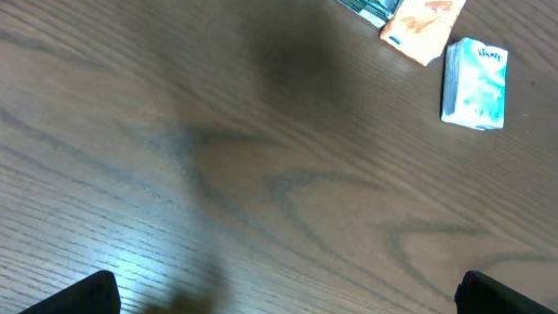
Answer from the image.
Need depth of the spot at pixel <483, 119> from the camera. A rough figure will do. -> About 12 inches
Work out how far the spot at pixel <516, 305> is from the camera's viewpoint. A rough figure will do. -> About 3 inches
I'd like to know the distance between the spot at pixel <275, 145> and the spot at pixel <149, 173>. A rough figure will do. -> About 4 inches
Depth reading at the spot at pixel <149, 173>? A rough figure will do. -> About 10 inches
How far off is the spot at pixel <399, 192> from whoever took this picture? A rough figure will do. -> About 12 inches
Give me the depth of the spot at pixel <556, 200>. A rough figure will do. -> About 14 inches
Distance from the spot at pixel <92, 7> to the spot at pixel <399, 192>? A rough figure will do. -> About 11 inches
